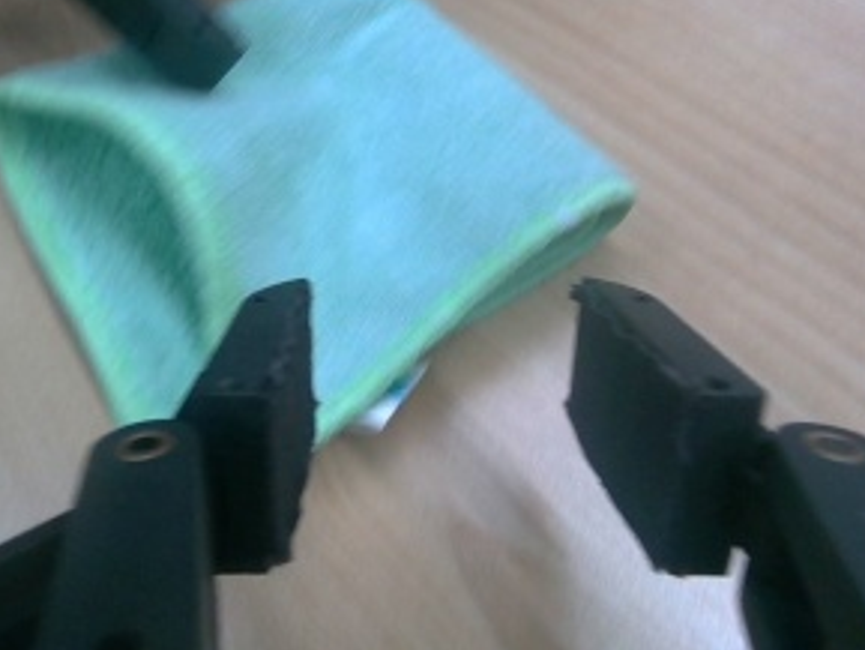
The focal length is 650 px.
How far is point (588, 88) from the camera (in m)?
0.199
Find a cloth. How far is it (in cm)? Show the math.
Location: (327, 205)
Edges: (57, 297), (560, 121)
Apparent size = √((560 - 57)² + (297 - 121)²) = 533 px
Real size ≈ 13.7 cm
Distance from the camera = focal length · real size / apparent size = 650 · 13.7 / 533 = 16.7 cm
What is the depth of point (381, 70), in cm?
17.7
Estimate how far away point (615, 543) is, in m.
0.134
